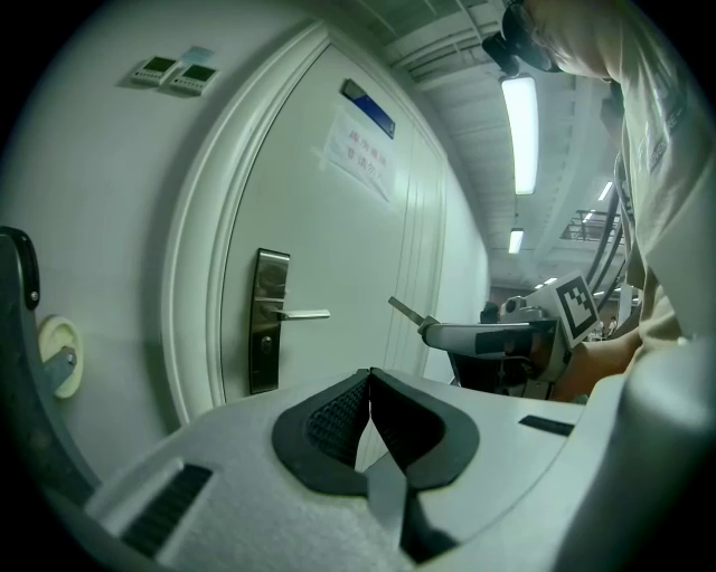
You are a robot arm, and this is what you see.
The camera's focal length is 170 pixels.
Prompt: Could you estimate how far point column 204, row 275 is from the camera? Tell me briefly.
Response: I'd say 9.4 inches.

Prompt: Could you estimate how far point column 245, row 260 is from the camera? Tell me briefly.
Response: I'd say 11.8 inches.

Prompt: Could you estimate how far point column 457, row 275 is from the camera? Tell me briefly.
Response: I'd say 52.3 inches.

Prompt: Could you estimate how far point column 396, row 294 is from the camera? Tell me briefly.
Response: I'd say 27.0 inches.

